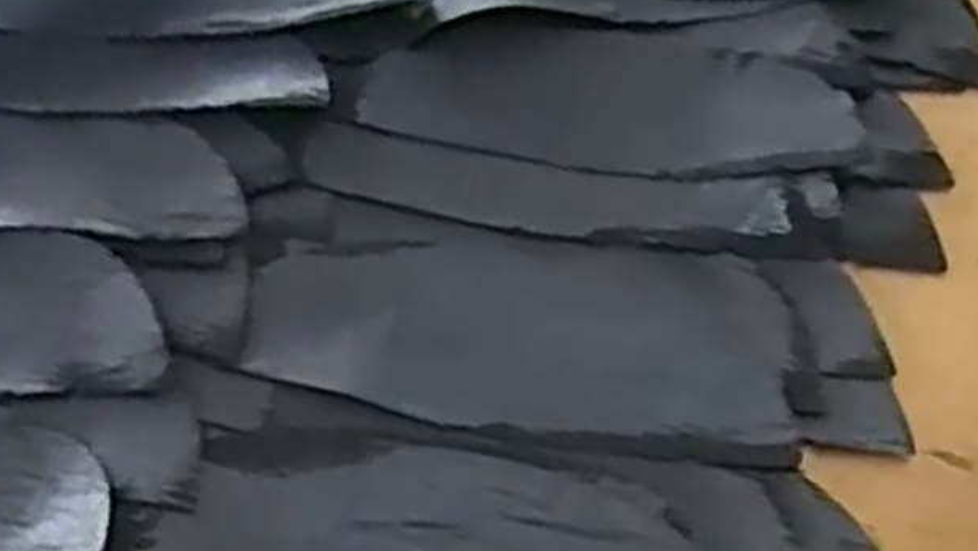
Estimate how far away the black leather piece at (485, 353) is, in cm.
29.3
